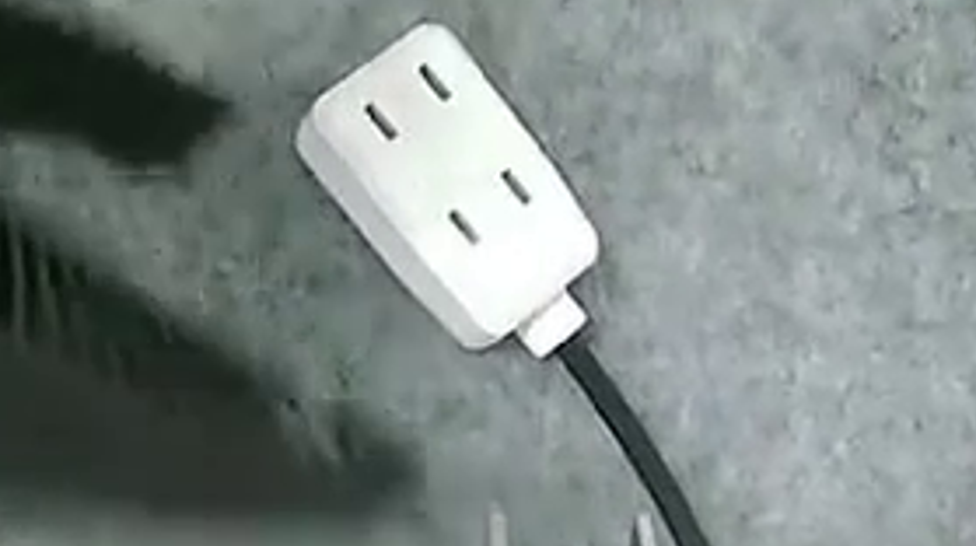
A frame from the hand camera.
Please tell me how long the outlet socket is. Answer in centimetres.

4.9

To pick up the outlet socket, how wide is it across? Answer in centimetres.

3.3

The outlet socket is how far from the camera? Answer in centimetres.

26.6

